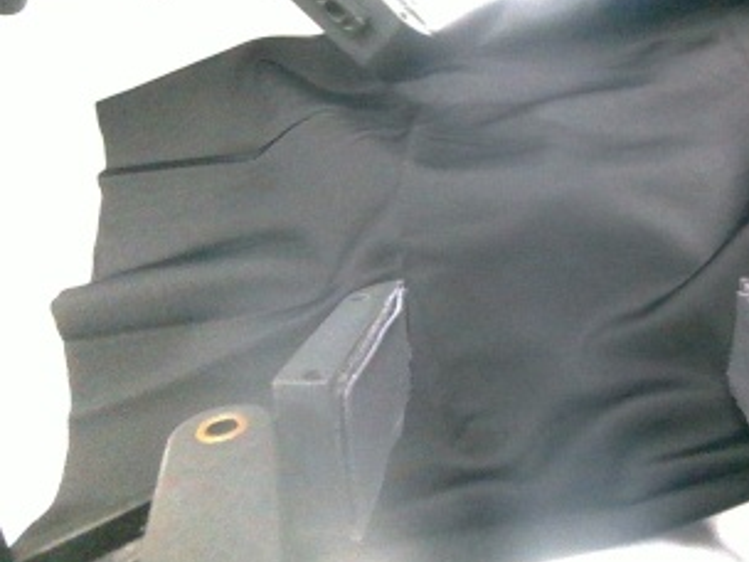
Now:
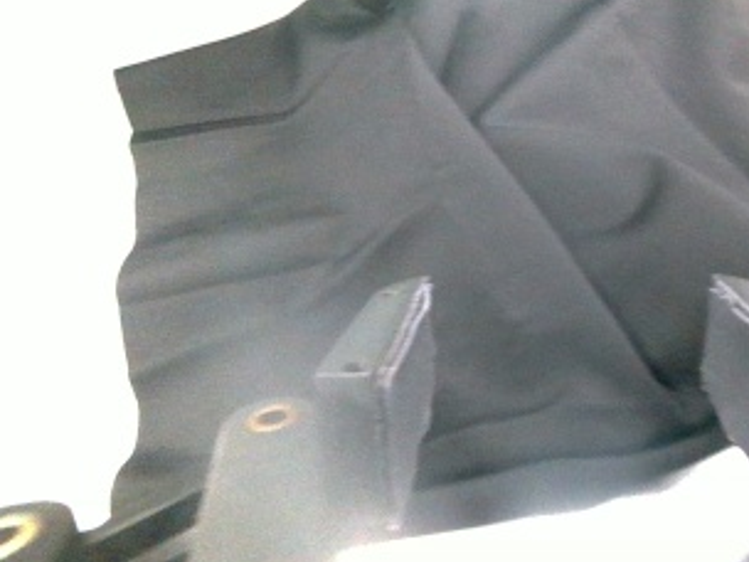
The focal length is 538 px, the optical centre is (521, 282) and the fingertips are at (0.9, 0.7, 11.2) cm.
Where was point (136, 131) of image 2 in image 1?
[109, 167]
